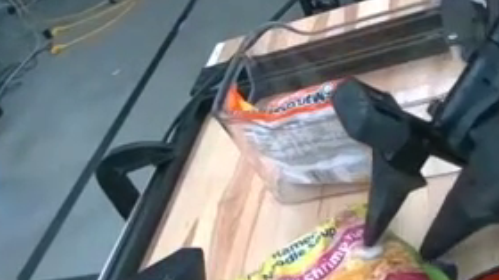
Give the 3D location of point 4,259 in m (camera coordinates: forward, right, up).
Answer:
(2.486, -1.001, -0.499)

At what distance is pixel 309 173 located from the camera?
48.3 cm

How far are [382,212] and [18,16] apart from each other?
5.466m

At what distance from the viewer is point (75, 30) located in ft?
15.277

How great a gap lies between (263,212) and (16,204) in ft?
8.395

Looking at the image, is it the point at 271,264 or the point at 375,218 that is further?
the point at 271,264

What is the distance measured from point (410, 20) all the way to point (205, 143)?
279 millimetres

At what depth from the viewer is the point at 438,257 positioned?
404 millimetres

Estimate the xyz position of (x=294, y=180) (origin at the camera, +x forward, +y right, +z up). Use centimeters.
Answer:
(49.2, 4.0, -3.6)

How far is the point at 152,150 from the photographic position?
2.112ft

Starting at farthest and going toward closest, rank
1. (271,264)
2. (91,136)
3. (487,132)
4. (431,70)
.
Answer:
(91,136), (431,70), (271,264), (487,132)

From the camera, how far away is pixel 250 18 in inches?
134.42

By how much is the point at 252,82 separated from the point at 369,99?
0.403m

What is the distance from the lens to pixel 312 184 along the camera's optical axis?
0.498 m

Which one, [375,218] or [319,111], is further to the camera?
[319,111]

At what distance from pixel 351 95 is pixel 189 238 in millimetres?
278

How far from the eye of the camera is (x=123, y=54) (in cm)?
382.6

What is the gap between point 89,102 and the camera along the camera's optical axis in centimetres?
345.4

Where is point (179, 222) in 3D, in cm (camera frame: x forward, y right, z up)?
(58.3, -6.8, -8.2)

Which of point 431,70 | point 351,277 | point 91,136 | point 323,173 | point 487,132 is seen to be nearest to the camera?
point 487,132

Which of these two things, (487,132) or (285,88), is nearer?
(487,132)

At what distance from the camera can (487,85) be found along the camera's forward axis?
308 millimetres

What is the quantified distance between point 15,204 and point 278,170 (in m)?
2.626
